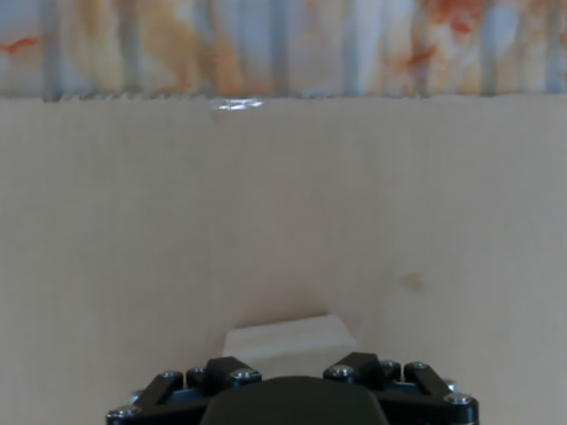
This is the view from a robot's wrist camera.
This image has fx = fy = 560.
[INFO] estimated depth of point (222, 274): 31 centimeters
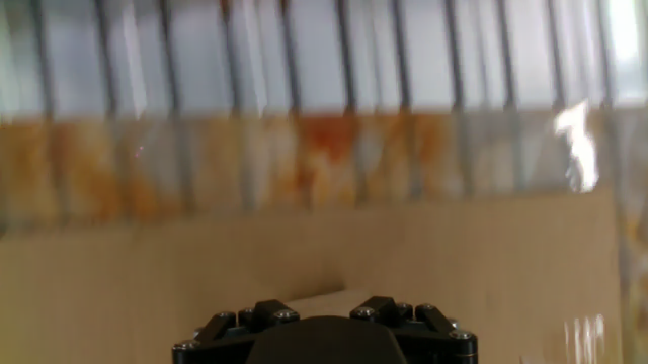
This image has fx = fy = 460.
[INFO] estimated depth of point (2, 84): 30 centimeters
